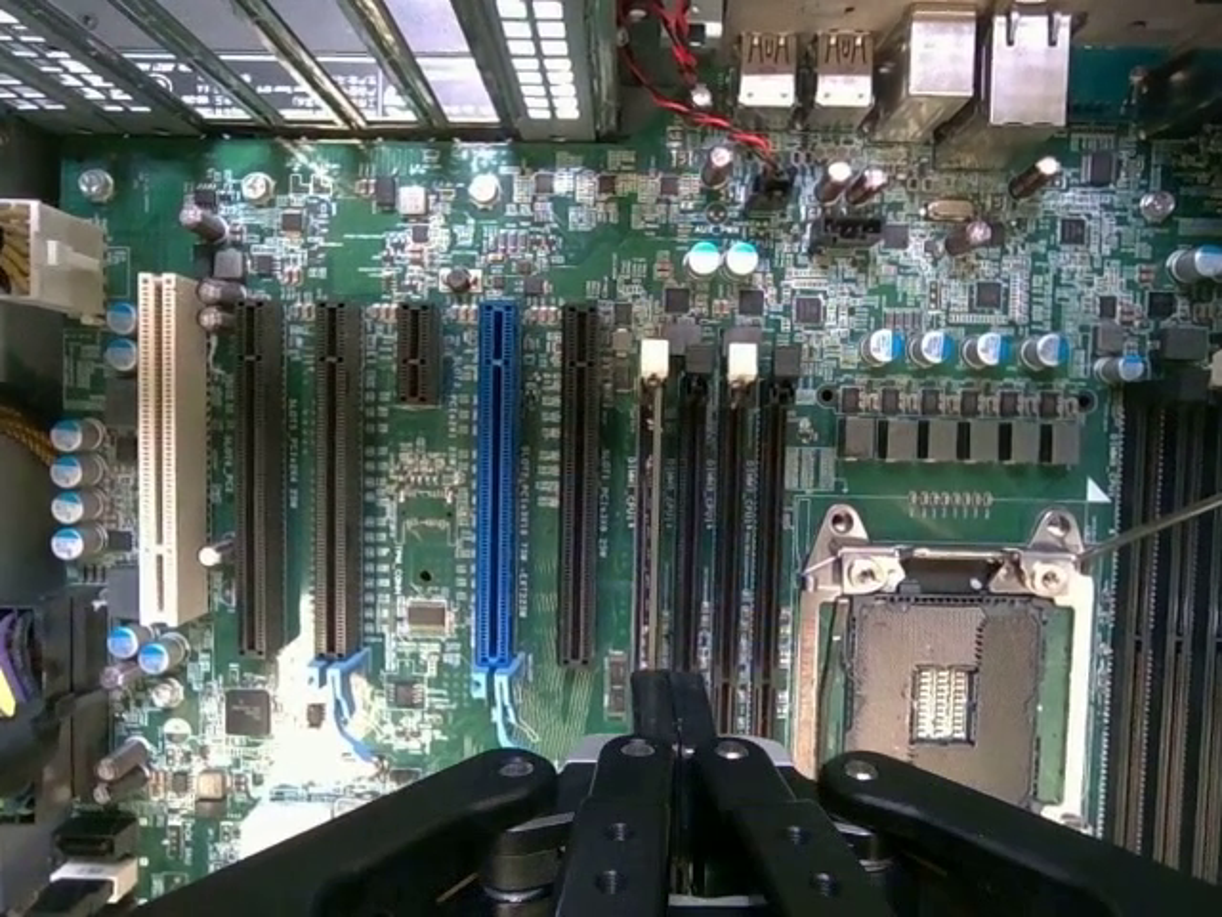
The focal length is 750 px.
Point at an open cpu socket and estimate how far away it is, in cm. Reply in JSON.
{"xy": [946, 679], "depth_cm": 19.3}
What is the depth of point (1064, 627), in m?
0.19
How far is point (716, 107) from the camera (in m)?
0.18
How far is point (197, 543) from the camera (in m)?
0.19
